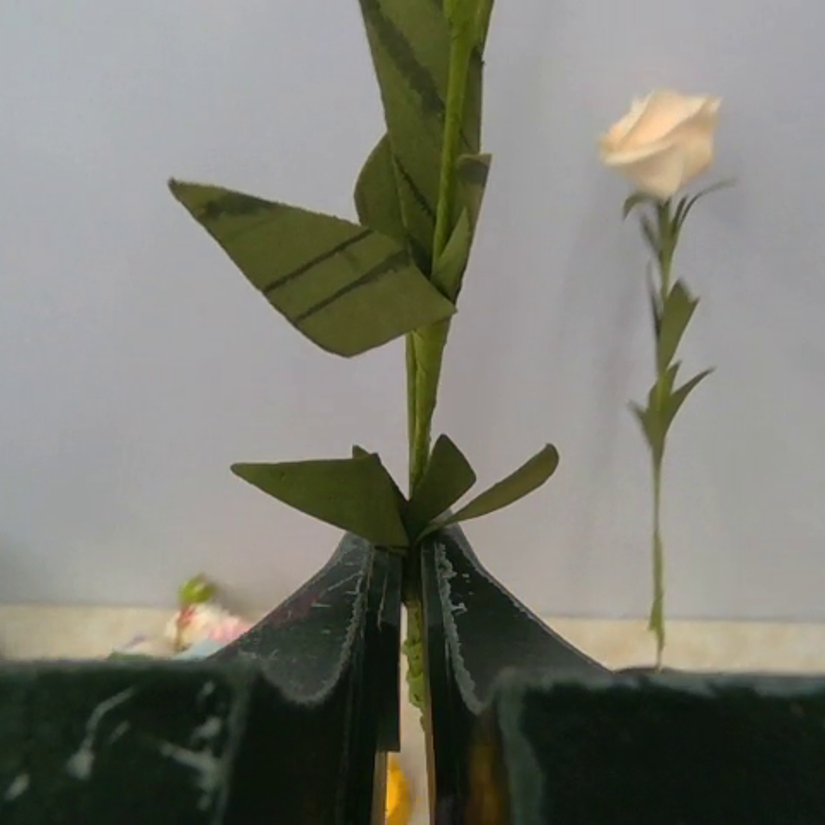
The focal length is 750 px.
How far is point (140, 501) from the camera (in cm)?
60.5
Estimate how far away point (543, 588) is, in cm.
59.0
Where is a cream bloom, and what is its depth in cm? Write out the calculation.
Position in the image: (659, 138)
Edges: (629, 179), (707, 96)
Size in pixels = sqrt((707 - 629)^2 + (179 - 96)^2) = 114 px
True size: about 4.1 cm
Depth = focal length * true size / size in pixels = 750 * 4.1 / 114 = 27.0 cm
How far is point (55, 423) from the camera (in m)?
0.56
